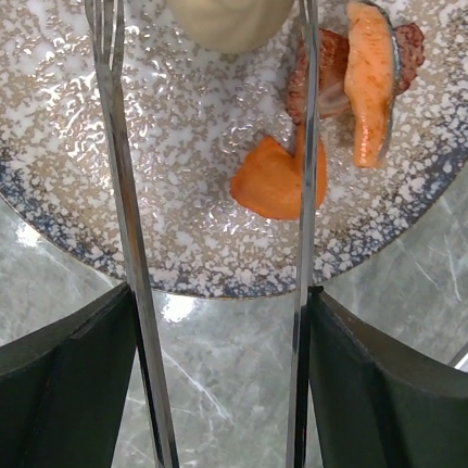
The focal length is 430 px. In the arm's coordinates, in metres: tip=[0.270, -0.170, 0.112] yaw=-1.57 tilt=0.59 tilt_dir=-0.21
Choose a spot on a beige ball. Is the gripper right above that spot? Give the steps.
Beige ball: at (229, 11)
Where the gripper would land: (205, 223)
Error right in the picture ~ 0.008 m
Error up in the picture ~ 0.099 m
Picture right, in the arm's axes = (cos(yaw), sin(yaw)) = (cos(-1.57), sin(-1.57)) = (0.001, -1.000)
Picture up, in the arm's axes = (-sin(yaw), cos(yaw)) = (1.000, 0.001)
Move = error right * picture right + error up * picture up = 0.008 * (0.001, -1.000) + 0.099 * (1.000, 0.001) = (0.099, -0.008) m
Target = tip + move = (0.270, -0.170) + (0.099, -0.008) = (0.369, -0.178) m
Length of the move = sqrt(0.099**2 + (-0.008)**2) = 0.099 m
Lined up (within 0.02 m)? 0.099 >= 0.02, so no
